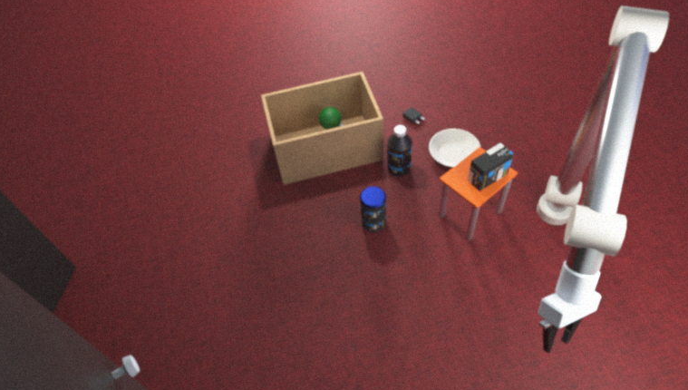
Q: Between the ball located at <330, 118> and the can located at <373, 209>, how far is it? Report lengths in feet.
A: 1.1ft.
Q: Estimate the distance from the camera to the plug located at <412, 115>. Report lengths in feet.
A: 5.3ft.
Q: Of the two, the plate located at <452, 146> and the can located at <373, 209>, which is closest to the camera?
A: The can.
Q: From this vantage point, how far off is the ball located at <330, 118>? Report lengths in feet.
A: 4.8ft.
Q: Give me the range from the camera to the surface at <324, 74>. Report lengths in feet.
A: 5.8ft.
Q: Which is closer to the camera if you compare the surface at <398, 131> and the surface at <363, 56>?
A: The surface at <398, 131>.
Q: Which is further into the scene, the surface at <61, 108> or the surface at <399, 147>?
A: The surface at <61, 108>.
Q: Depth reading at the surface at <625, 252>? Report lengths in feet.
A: 4.3ft.
